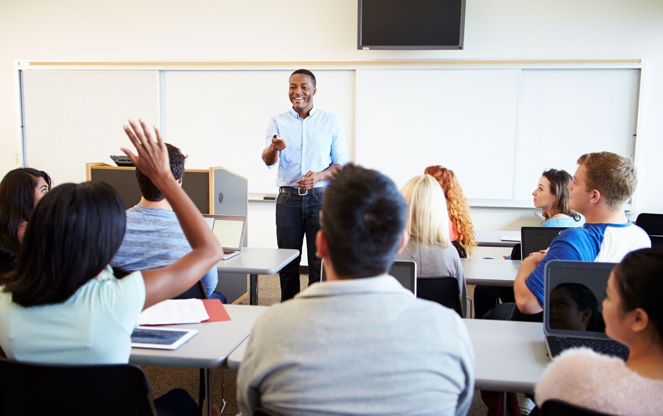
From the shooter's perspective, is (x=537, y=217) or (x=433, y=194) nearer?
(x=433, y=194)

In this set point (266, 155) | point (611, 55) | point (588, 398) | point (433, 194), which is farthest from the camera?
point (611, 55)

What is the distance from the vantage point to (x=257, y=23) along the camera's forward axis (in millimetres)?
5078

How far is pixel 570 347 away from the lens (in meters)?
1.38

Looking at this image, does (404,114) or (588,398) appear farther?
(404,114)

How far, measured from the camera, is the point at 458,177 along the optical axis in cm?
496

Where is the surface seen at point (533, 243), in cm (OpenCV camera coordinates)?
(108, 19, 263)

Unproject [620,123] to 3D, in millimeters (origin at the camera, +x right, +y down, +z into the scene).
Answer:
(2753, -805, 4711)

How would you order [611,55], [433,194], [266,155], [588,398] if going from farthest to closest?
[611,55], [266,155], [433,194], [588,398]

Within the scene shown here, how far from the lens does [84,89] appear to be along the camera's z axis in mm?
5367

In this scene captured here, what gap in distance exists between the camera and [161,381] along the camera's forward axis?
2.75 m

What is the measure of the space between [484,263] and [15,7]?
5670 millimetres

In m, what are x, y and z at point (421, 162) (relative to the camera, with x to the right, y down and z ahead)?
(0.91, -0.46, 5.02)

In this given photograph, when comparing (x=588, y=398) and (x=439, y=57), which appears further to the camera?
(x=439, y=57)

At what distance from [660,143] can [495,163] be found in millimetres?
1515

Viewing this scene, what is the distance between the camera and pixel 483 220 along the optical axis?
5.02 meters

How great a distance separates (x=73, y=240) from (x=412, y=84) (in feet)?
13.9

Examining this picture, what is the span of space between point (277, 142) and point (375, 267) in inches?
88.0

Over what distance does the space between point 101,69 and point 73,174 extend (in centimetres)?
119

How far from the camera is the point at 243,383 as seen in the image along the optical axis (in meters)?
0.96

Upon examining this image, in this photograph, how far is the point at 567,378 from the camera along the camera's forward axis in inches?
37.3

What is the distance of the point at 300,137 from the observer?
365 cm

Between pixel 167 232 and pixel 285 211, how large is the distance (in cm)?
140
